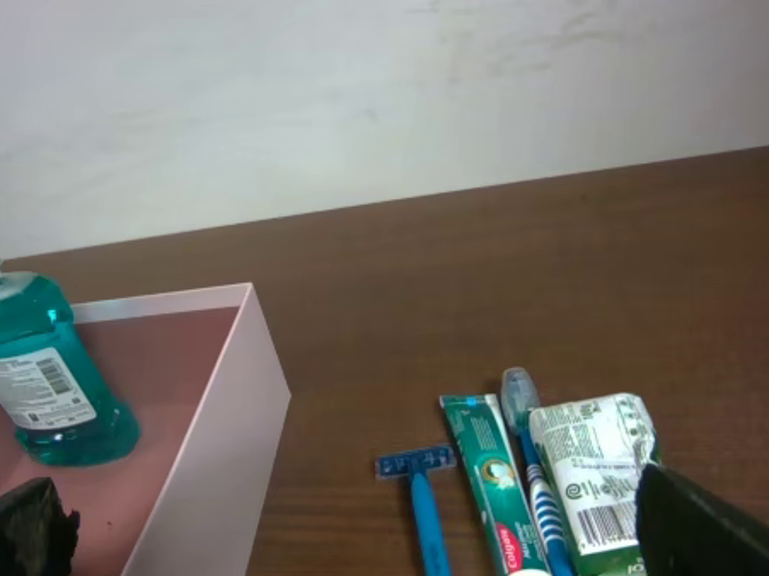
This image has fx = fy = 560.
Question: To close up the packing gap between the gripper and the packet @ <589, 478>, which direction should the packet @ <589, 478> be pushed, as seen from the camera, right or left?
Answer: left

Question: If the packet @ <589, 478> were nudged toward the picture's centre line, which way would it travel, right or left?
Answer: left

